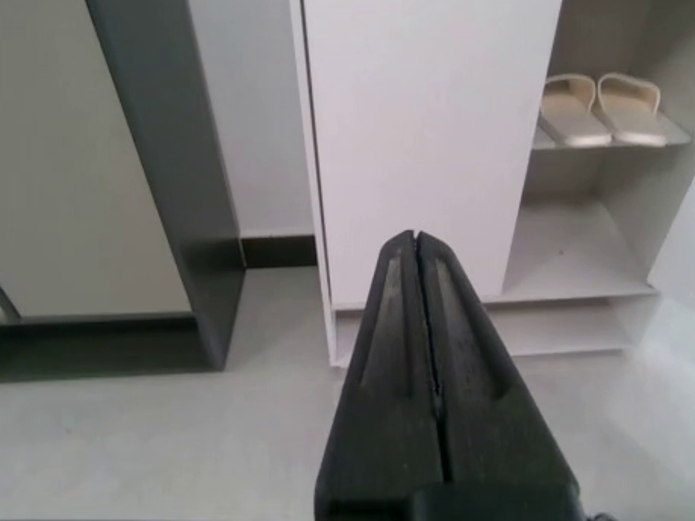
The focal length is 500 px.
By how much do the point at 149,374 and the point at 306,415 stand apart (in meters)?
0.242

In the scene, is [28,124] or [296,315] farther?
[296,315]

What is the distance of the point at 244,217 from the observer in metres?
0.873

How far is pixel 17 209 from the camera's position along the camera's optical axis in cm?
55.3

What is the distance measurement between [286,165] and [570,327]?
1.662 ft

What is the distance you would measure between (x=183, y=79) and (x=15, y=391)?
509 millimetres

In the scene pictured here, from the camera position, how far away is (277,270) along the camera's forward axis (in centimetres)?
91.7

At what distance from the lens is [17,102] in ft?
1.564

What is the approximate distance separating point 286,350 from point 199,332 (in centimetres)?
14.9

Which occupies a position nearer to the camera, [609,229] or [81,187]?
[81,187]

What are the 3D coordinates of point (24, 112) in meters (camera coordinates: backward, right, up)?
(-0.483, -0.300, 0.137)

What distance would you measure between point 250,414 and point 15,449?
306mm

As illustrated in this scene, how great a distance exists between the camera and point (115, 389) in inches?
28.84

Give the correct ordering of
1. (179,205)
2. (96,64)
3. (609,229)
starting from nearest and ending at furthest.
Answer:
1. (96,64)
2. (179,205)
3. (609,229)

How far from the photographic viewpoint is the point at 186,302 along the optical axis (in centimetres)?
64.5

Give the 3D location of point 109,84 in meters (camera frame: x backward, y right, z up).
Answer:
(-0.464, -0.214, 0.159)

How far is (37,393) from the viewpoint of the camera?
0.738 metres

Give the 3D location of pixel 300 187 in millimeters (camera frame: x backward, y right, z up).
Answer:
(-838, -78, 121)

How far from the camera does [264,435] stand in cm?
67.2

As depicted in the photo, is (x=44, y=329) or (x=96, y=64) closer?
(x=96, y=64)

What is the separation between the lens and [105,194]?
0.540 m

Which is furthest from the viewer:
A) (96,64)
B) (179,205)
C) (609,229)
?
(609,229)

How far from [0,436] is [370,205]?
592 mm
